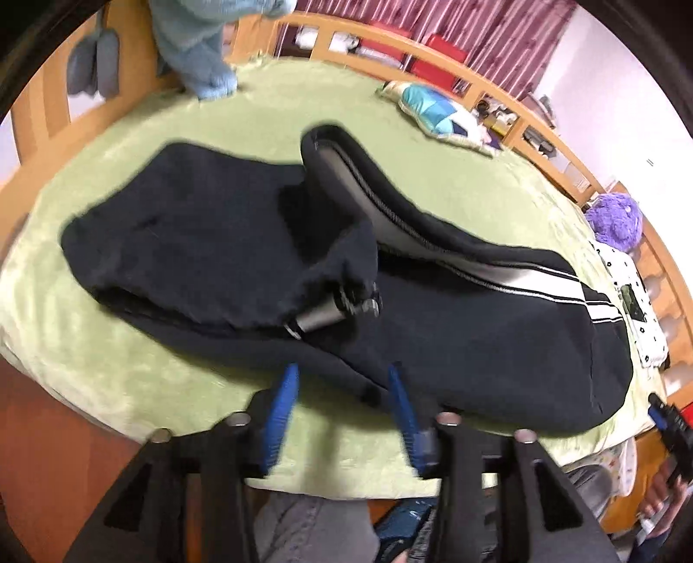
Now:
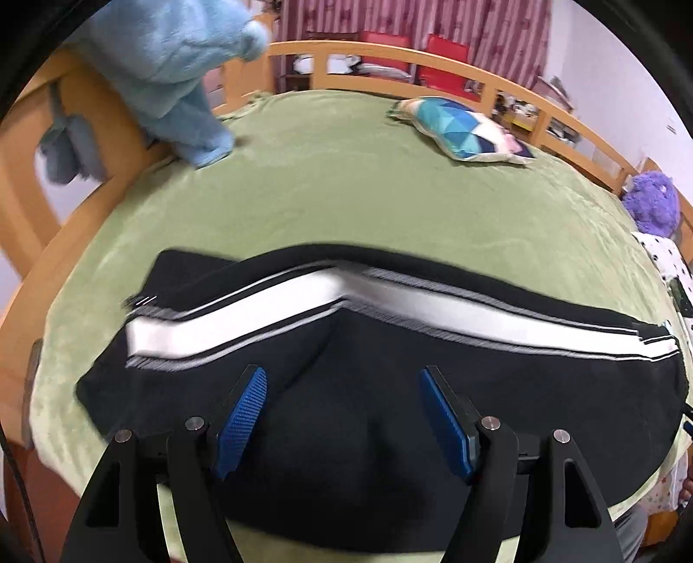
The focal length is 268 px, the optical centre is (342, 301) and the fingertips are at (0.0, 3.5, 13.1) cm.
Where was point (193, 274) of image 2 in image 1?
[193, 165]
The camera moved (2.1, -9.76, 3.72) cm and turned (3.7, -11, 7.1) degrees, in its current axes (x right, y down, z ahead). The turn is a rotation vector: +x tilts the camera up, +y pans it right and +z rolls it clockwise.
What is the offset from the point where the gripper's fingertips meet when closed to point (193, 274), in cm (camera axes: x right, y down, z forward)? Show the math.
In image 1: (193, 165)
Lens distortion: too large to triangulate
Depth by eye ≈ 25.1 cm
Right of the camera ≈ -15.7 cm
Down from the camera ≈ -2.9 cm
From the fingertips = (right, down, depth) - fingertips = (-15.7, -2.9, 25.1) - (0.0, 3.5, 13.1) = (-15.7, -6.4, 12.0) cm
Is that point where the fingertips would close? no
